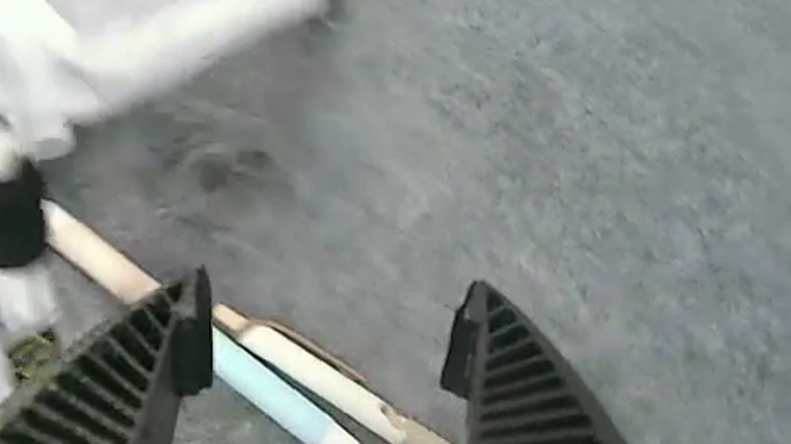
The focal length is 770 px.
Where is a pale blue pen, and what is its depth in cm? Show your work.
Pixel: (278, 404)
Edge pixels: (271, 420), (296, 387)
Apparent size = sqrt((296 - 271)^2 + (420 - 387)^2) = 41 px
Actual size ≈ 1.3 cm
Depth = focal length * actual size / apparent size = 770 * 1.3 / 41 = 24.4 cm
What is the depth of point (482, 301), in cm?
11.9
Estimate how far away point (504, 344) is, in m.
0.111
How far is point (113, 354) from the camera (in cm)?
10.9
